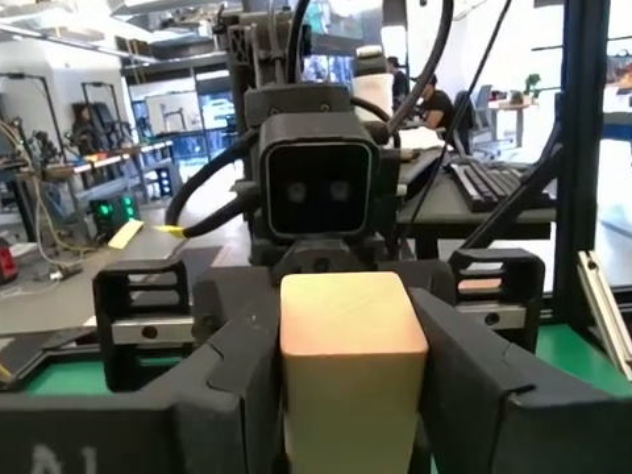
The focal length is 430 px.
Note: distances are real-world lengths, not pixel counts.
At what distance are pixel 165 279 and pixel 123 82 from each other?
5501 millimetres

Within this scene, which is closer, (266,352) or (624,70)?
(266,352)

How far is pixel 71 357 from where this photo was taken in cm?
59.0

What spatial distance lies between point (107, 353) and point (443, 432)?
15.3cm

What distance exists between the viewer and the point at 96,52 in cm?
469.1

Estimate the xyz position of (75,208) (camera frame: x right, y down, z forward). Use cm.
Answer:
(-227.5, -26.8, 394.5)

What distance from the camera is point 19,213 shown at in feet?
12.435

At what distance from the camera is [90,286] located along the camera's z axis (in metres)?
3.160

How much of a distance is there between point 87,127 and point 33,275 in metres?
1.799

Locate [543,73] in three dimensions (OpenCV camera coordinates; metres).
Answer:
(2.449, -1.770, 4.676)

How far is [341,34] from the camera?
3.593ft

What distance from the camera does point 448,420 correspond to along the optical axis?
0.255 feet

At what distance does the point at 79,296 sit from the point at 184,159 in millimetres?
2593

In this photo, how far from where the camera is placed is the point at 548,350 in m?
0.502

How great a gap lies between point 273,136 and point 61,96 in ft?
17.597

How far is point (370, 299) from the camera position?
9.8 centimetres

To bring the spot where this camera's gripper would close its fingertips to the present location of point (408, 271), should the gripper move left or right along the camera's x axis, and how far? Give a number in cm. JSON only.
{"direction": "right", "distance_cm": 3.1}

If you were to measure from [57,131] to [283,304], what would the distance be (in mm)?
4985

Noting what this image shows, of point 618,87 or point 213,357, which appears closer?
point 213,357

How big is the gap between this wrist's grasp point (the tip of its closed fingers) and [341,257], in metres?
0.081

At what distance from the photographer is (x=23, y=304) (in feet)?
9.700

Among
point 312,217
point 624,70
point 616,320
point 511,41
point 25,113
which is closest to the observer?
point 312,217

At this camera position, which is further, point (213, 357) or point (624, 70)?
point (624, 70)

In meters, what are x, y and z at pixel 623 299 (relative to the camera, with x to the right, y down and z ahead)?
(0.413, 0.084, 0.582)

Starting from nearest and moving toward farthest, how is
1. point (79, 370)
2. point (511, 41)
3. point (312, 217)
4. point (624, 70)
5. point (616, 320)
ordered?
point (312, 217) → point (616, 320) → point (79, 370) → point (624, 70) → point (511, 41)

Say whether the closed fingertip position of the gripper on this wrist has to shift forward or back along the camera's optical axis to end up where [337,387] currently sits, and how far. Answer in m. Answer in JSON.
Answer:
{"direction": "back", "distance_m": 0.021}

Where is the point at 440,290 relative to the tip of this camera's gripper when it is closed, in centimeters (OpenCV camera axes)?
(4.5, 0.2, 6.8)
